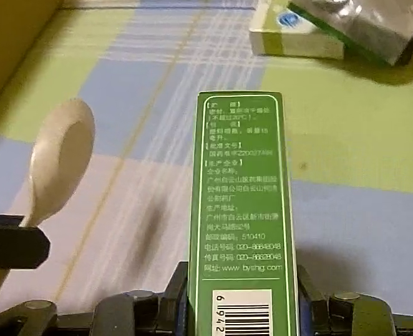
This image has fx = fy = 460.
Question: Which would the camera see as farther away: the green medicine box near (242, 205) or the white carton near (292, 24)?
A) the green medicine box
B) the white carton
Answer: B

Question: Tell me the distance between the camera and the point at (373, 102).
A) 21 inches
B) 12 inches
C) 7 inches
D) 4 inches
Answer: B

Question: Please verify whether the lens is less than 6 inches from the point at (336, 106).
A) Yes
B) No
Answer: B

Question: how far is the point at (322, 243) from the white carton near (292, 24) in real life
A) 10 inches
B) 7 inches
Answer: B

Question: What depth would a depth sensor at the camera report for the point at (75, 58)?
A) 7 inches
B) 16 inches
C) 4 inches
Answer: B

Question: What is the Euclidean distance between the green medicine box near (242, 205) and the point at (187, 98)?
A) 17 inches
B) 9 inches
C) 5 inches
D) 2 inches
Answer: B

